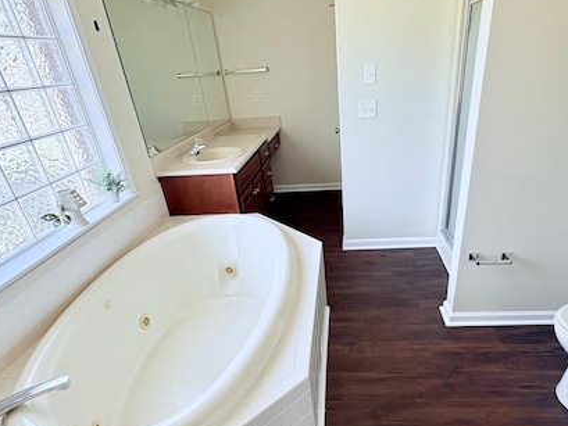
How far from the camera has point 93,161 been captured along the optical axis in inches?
80.5

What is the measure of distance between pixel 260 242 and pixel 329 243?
3.48 ft

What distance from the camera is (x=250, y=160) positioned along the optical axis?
280 cm

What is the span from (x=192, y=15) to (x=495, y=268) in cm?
296

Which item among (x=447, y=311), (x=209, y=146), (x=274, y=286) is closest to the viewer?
(x=274, y=286)

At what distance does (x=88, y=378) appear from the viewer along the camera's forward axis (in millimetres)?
1394

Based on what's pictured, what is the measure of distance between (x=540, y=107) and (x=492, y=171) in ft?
0.98

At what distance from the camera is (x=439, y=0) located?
207 cm

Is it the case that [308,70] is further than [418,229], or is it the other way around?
[308,70]

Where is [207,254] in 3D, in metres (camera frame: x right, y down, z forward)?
(-0.43, 0.26, 2.17)

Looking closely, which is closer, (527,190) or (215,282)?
(527,190)

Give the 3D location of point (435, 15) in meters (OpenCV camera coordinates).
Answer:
(0.88, -1.12, 2.10)

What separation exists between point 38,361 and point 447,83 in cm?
244

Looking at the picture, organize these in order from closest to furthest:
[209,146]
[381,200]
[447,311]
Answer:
[447,311]
[381,200]
[209,146]

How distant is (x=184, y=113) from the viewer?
2.93 m

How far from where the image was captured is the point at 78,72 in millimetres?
1922

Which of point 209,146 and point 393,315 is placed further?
point 209,146

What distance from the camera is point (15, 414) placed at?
3.49ft

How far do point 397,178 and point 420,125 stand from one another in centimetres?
37

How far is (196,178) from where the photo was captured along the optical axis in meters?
2.38

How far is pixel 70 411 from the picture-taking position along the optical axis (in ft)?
4.05

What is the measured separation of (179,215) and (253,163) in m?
0.74

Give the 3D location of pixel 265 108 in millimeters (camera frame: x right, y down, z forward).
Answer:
(-149, -1032, 3829)
